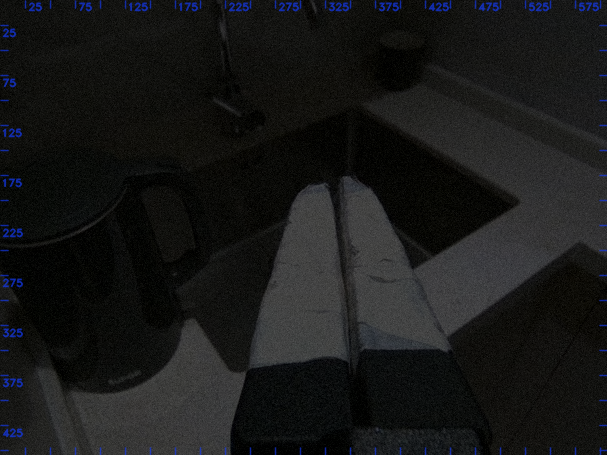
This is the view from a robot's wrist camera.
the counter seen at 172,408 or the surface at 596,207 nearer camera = counter seen at 172,408
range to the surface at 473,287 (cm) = 62
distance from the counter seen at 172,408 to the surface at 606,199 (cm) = 68
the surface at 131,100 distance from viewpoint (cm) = 81
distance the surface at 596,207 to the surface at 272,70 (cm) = 62
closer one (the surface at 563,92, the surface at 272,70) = surface at 563,92
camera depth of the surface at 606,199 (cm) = 74
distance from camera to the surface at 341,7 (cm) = 97
